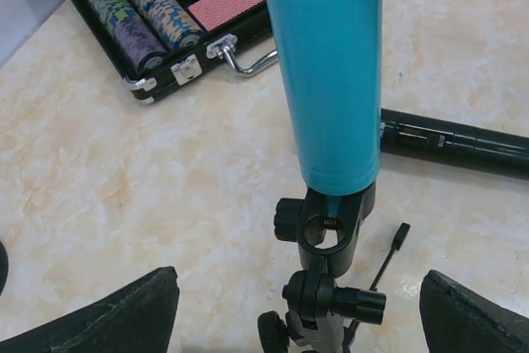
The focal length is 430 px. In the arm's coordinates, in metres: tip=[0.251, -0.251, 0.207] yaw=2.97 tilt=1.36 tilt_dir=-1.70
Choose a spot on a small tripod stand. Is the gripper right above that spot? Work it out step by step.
Small tripod stand: at (323, 302)
Going straight down, the gripper lands at: (295, 284)
Error right in the image ≈ 0.009 m
Error up in the image ≈ -0.008 m
Image right, in the arm's axes = (cos(yaw), sin(yaw)) = (cos(2.97), sin(2.97)) = (-0.985, 0.171)
Image up, in the arm's axes = (-sin(yaw), cos(yaw)) = (-0.171, -0.985)
Move = error right * image right + error up * image up = 0.009 * (-0.985, 0.171) + (-0.008) * (-0.171, -0.985) = (-0.007, 0.009) m
Goal = tip + move = (0.251, -0.251) + (-0.007, 0.009) = (0.244, -0.242) m
Length of the move = sqrt((-0.007)^2 + 0.009^2) = 0.011 m
Lined up (within 0.02 m)? 0.011 < 0.02, so yes
